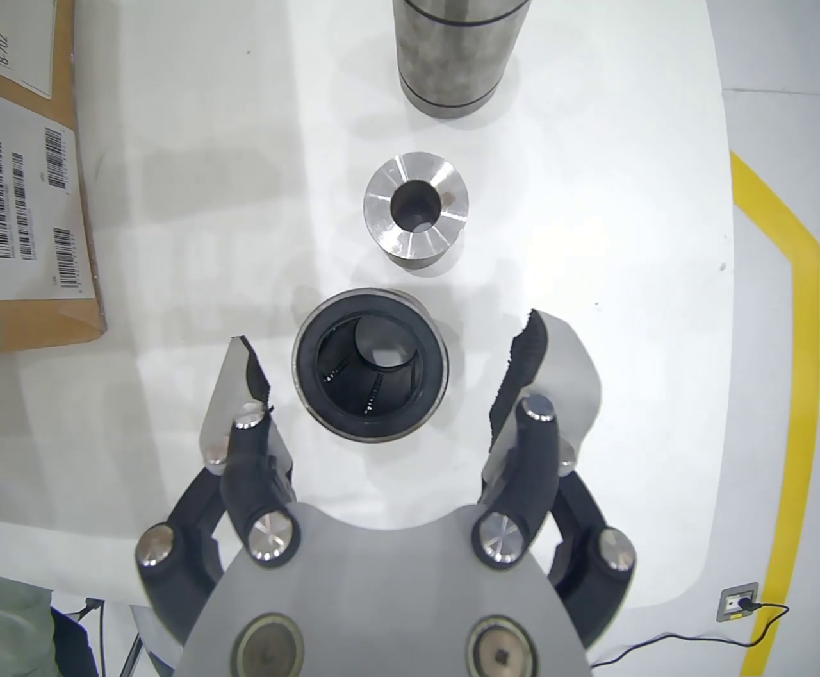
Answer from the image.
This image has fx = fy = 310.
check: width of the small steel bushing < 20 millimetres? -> nope
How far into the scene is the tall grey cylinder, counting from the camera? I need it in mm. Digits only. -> 108
